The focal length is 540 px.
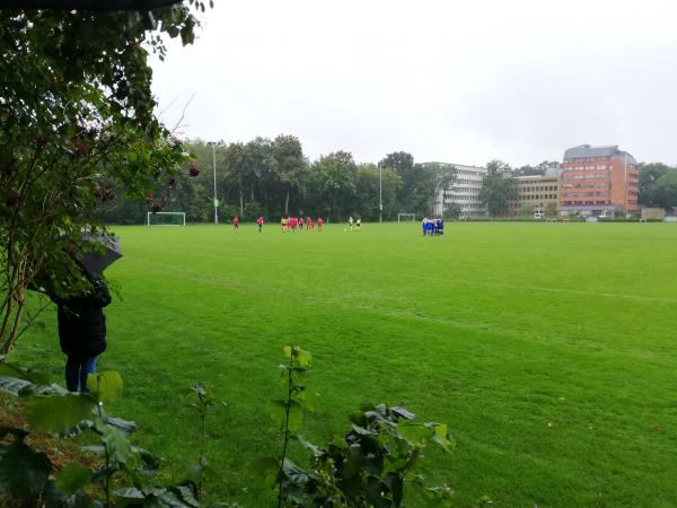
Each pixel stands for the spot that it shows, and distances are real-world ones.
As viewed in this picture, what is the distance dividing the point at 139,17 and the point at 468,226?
2984 inches

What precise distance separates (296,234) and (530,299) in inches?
1272

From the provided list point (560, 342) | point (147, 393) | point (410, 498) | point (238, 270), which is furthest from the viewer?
point (238, 270)

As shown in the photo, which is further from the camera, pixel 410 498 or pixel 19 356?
pixel 19 356

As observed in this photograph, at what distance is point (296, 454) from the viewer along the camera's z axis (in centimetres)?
452

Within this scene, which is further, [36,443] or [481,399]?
[481,399]

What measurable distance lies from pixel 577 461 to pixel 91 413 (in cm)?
442

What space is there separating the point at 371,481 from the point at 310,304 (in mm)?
10090

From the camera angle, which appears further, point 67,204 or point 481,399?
point 481,399

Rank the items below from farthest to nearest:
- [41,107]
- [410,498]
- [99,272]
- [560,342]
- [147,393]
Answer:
[560,342] → [147,393] → [99,272] → [410,498] → [41,107]

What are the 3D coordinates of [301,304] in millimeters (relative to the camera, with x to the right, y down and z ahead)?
(-810, 1109, 11844)

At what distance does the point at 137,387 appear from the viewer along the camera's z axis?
20.1 feet

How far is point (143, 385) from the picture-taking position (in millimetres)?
6246

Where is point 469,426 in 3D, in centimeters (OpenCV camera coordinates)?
(130, 170, 529)

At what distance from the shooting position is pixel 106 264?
4.96m

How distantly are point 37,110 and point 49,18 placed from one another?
1.88 feet

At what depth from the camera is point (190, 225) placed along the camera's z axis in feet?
225

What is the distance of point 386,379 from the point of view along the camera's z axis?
6648 mm

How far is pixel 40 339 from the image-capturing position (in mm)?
8242

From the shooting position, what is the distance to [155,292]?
13047 mm

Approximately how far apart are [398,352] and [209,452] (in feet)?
13.1

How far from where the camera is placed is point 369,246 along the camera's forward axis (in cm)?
2939

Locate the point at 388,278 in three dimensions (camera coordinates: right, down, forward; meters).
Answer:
(1.52, 0.74, 16.28)
